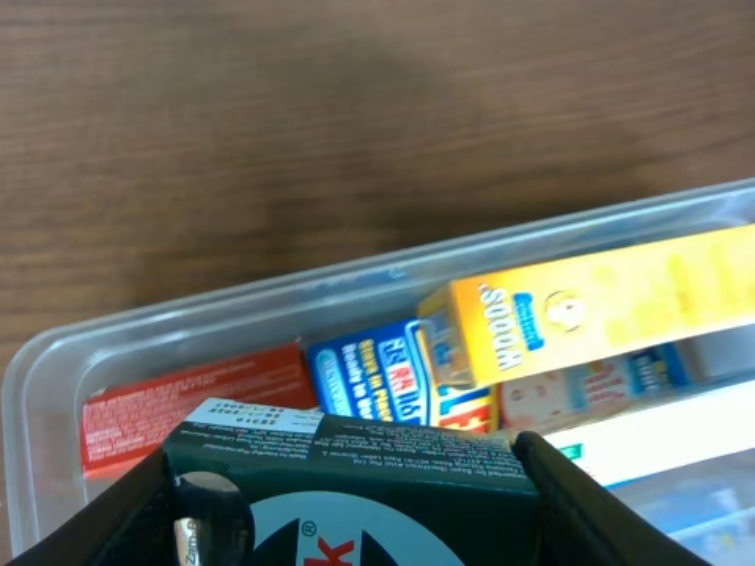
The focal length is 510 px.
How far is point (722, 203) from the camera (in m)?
0.205
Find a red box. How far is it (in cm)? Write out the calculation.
Pixel: (132, 415)
Edges: (82, 444), (305, 369)
Span in pixels = √((305 − 82)² + (444 − 369)²) = 235 px
Actual span ≈ 8.3 cm
Depth = focal length × actual span ÷ span in pixels = 510 × 8.3 ÷ 235 = 18.0 cm
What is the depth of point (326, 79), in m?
0.307
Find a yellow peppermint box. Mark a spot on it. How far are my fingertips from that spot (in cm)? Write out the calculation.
Where the fingertips would meet: at (333, 465), depth ≈ 9.5 cm
Yellow peppermint box: at (534, 319), depth ≈ 19.2 cm
Ahead = object depth − fingertip depth = 19.2 − 9.5 = 9.7 cm
Right of the fingertips ≈ 7.4 cm
Down from the fingertips ≈ -2.0 cm
Straight-line distance = √(ahead² + right² + down²) = √(9.7² + 7.4² + (-2.0)²) = 12.4 cm
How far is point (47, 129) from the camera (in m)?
0.286
